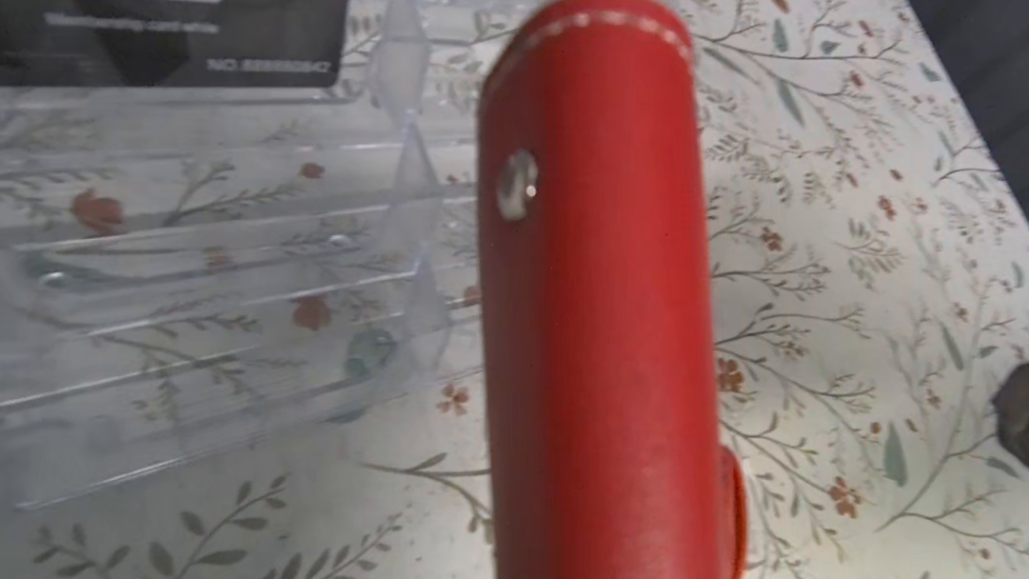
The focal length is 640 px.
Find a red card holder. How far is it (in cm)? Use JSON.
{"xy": [602, 405], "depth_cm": 5.6}
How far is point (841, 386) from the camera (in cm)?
31.8
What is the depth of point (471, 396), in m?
0.209
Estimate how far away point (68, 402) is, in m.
0.152
